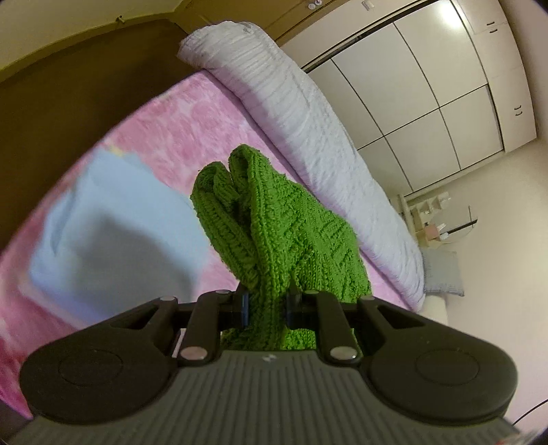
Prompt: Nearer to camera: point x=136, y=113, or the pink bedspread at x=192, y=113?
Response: Point x=136, y=113.

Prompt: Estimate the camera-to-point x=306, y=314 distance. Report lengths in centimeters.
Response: About 9.5 centimetres.

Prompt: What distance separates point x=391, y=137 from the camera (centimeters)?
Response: About 205.2 centimetres.

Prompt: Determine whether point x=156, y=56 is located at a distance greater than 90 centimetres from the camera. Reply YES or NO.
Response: YES.

